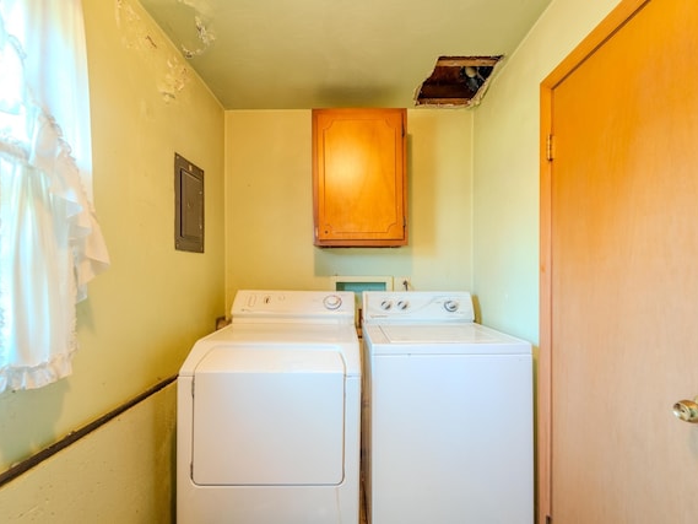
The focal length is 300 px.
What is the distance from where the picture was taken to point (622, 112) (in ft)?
2.92

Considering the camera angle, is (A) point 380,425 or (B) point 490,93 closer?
(A) point 380,425

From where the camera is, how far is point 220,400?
1.15 metres

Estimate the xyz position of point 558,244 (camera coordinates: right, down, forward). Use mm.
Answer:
(813, -66, 1166)

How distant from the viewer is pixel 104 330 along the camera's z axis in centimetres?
106

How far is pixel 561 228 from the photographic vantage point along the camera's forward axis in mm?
1154

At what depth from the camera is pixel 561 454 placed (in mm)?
1151

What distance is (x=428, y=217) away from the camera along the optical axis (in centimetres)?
211

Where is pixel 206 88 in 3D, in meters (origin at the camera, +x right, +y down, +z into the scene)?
(-0.86, -1.04, 1.84)

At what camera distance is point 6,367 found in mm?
660

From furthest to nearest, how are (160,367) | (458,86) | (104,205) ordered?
(458,86), (160,367), (104,205)

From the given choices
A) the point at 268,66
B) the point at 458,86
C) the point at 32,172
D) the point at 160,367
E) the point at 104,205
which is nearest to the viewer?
the point at 32,172

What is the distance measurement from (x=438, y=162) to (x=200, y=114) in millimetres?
1525

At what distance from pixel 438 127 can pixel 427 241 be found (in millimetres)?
794

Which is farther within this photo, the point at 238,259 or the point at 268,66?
the point at 238,259

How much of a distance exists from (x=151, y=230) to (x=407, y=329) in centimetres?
128

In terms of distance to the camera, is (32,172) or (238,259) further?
(238,259)

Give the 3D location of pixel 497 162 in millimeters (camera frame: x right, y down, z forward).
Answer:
(833, -556, 1690)

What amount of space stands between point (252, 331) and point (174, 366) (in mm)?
380

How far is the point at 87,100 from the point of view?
85cm

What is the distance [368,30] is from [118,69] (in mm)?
1027

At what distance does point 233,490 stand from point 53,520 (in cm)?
50

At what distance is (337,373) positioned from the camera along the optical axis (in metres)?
1.17
